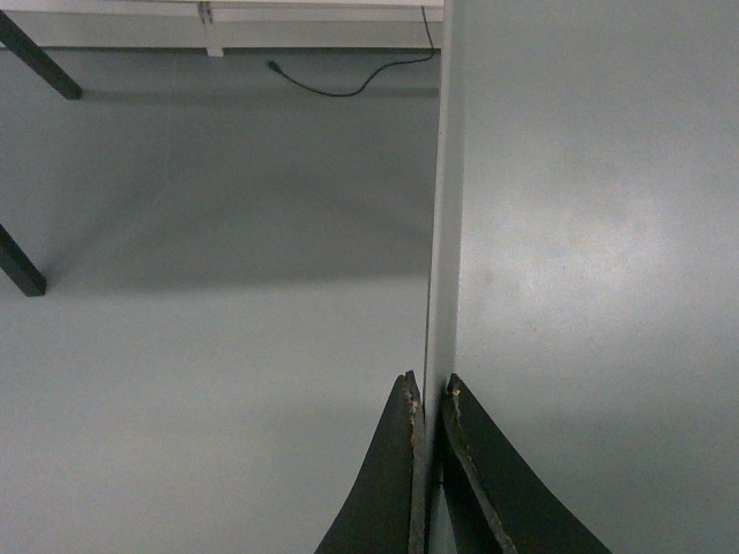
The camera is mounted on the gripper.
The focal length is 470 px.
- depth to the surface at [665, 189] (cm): 12.3
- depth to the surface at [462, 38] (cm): 13.0
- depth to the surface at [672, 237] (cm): 12.0
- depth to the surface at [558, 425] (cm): 10.4
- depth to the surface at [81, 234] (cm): 103.6
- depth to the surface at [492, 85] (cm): 12.8
